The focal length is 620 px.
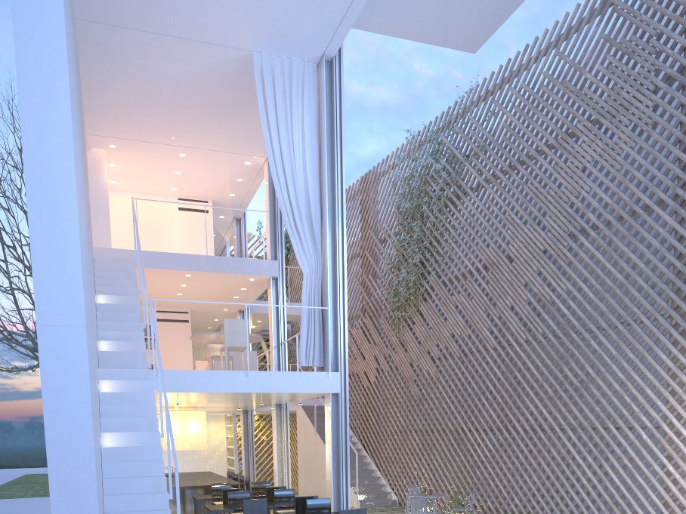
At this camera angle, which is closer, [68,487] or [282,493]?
[68,487]

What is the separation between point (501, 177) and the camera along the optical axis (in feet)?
20.8

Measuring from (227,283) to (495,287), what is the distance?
290 cm

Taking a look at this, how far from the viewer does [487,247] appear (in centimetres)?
646

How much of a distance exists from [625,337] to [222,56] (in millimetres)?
3687

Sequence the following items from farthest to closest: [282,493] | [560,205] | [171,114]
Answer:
[171,114] > [560,205] > [282,493]

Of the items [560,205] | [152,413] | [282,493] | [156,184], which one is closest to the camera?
[152,413]

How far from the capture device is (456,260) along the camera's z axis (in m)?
6.76

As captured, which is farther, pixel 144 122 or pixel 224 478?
pixel 224 478

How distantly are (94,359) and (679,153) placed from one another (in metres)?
4.00

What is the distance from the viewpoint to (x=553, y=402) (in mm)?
6926

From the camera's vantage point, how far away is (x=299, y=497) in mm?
4566

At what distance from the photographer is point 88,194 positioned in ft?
18.4

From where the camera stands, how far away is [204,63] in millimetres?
5692

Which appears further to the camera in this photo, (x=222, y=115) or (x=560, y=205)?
(x=222, y=115)

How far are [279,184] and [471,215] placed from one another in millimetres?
2345

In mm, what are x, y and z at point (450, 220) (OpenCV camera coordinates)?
(1090, -333, 6969)

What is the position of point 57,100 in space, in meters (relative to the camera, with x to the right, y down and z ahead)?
(-1.16, -0.58, 2.94)

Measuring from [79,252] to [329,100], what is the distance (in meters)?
3.20

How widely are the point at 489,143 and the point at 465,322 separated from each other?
1.60 meters

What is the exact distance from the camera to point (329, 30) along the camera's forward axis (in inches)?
211

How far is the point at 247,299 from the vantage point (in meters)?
8.08

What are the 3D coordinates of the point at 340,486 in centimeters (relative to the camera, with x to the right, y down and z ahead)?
(-2, 176, 483)
